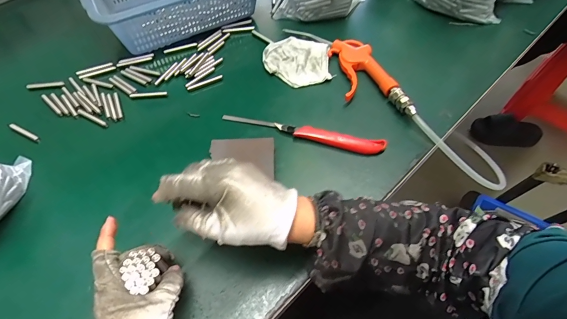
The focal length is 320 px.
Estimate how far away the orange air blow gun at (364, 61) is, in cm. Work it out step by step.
Edges: (352, 39), (410, 116)
Real span: about 15.0 cm
Span in the image = sqrt((410 - 352)^2 + (116 - 39)^2) = 96 px
Depth = focal length * real span / span in the image = 320 * 15.0 / 96 = 50.0 cm
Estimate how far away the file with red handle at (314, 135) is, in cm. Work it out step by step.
Edges: (222, 119), (386, 149)
Real span: about 23.0 cm
Span in the image = sqrt((386 - 222)^2 + (149 - 119)^2) = 167 px
Depth = focal length * real span / span in the image = 320 * 23.0 / 167 = 44.1 cm
